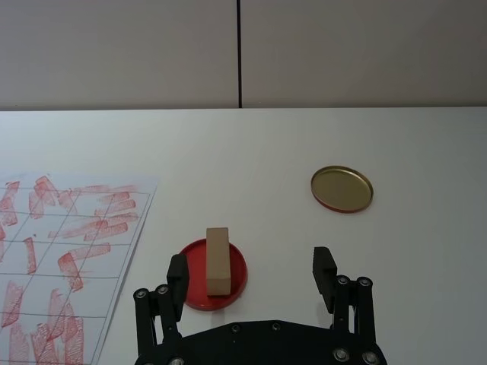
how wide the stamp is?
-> 0.018 metres
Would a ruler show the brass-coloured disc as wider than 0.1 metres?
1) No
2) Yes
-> 1
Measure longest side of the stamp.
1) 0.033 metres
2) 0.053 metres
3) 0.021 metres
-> 2
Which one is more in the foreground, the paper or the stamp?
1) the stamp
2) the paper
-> 1
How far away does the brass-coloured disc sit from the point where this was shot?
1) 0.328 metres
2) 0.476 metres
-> 1
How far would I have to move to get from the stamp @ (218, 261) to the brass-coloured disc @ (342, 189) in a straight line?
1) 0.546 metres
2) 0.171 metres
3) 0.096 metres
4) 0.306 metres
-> 2
